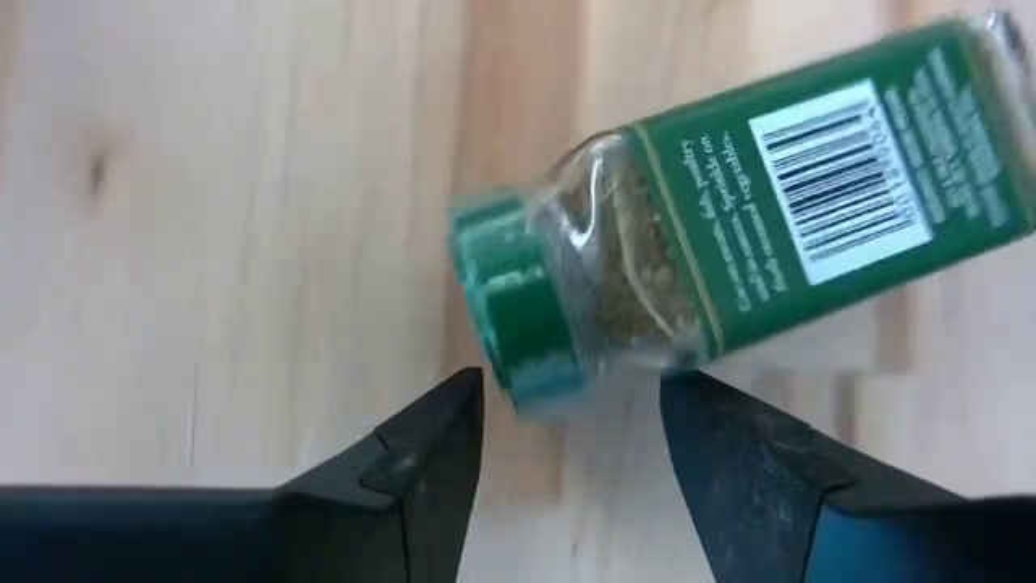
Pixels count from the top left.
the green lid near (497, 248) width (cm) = 1.4
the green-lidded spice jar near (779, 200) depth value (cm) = 8.1
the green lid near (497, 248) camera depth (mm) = 82
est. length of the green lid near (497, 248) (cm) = 3.3
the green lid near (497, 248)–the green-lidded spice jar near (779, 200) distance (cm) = 4.4
